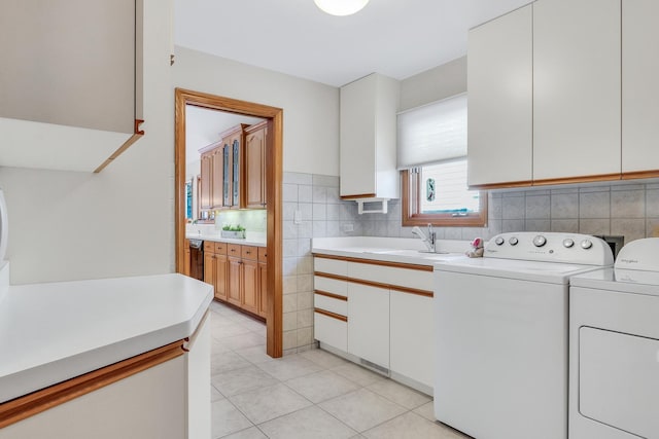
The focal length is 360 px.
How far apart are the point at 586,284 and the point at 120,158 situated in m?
1.92

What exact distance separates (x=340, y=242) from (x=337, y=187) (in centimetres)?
52

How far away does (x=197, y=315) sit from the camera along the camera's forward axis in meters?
0.88

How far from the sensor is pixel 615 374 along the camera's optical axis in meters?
1.39

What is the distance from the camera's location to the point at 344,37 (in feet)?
8.23

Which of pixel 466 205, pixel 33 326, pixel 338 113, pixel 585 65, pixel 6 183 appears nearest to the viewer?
pixel 33 326

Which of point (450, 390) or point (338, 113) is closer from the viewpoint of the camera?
point (450, 390)

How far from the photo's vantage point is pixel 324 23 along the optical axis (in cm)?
232

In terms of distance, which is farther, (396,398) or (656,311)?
(396,398)

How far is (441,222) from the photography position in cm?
294

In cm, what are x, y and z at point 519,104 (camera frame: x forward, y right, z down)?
(211, 110, -67)

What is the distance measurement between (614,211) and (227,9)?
2504mm

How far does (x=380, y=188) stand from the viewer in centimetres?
313

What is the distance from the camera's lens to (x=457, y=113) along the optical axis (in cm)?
277

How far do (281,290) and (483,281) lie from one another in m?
1.79

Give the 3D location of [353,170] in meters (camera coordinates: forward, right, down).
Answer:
(3.29, 0.22, -0.45)

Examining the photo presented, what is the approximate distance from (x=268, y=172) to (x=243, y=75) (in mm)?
798

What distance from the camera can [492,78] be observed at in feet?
7.34

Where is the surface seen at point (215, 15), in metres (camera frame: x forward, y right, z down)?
(2.24, -0.70, -1.25)

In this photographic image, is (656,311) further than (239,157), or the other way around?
(239,157)

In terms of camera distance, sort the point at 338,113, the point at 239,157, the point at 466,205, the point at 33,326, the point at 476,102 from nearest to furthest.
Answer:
the point at 33,326 → the point at 476,102 → the point at 466,205 → the point at 338,113 → the point at 239,157

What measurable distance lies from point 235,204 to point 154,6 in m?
3.41

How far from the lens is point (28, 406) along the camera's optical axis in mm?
559
